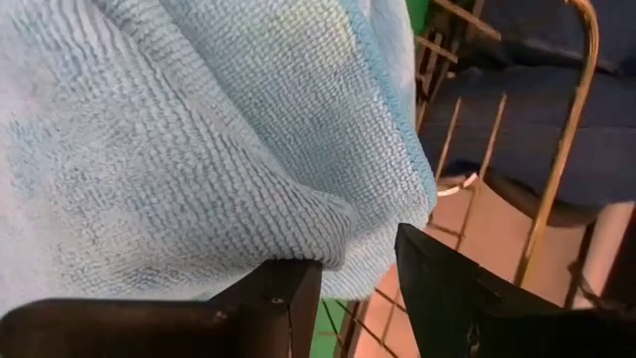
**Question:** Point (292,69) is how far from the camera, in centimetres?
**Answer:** 10.7 centimetres

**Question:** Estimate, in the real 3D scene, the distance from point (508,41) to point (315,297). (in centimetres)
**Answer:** 56.1 centimetres

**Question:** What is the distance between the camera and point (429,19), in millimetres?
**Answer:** 267 millimetres

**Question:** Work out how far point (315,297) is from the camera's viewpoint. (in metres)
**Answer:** 0.087 metres

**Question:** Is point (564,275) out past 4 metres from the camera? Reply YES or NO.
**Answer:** NO

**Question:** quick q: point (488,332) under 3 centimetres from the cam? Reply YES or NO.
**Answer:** NO

